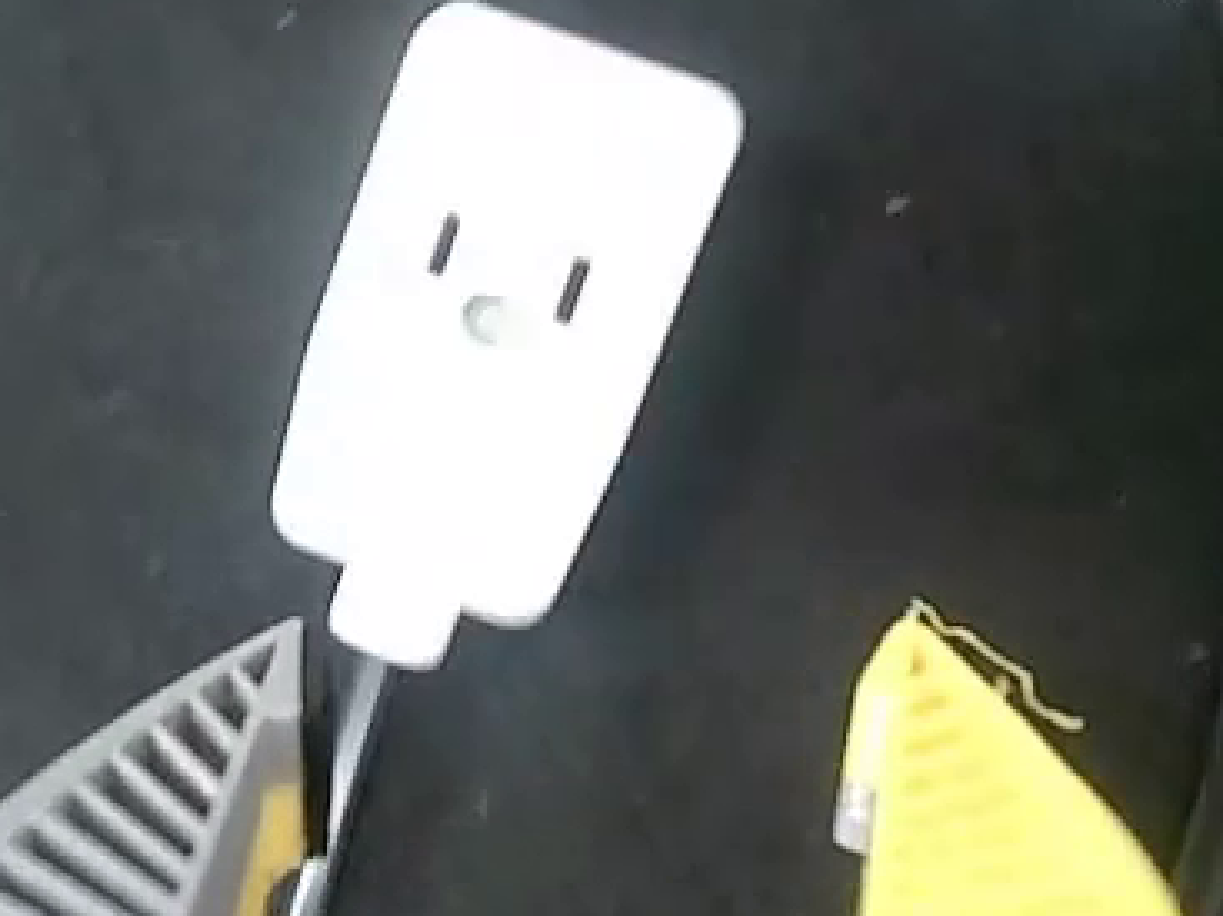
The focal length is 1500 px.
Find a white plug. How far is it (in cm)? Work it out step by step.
Pixel: (548, 171)
Edge pixels: (381, 656), (590, 45)
Size in the image = √((590 - 381)² + (656 - 45)²) = 646 px
Actual size ≈ 5.8 cm
Distance = focal length · actual size / size in the image = 1500 · 5.8 / 646 = 13.5 cm
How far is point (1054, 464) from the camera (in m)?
0.144
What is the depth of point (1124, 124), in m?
0.140
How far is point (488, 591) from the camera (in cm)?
13.5
